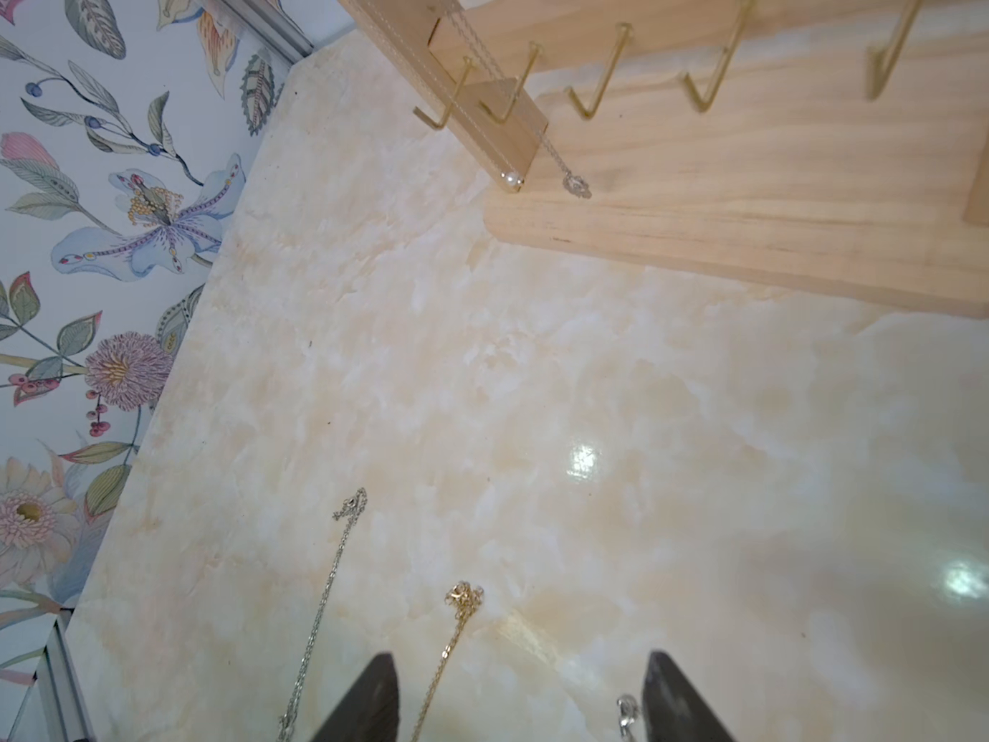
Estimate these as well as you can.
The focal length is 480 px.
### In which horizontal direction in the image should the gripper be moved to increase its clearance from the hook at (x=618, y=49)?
left

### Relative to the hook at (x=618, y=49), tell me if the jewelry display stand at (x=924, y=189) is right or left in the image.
right

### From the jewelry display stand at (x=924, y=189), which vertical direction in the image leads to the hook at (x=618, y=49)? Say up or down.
up

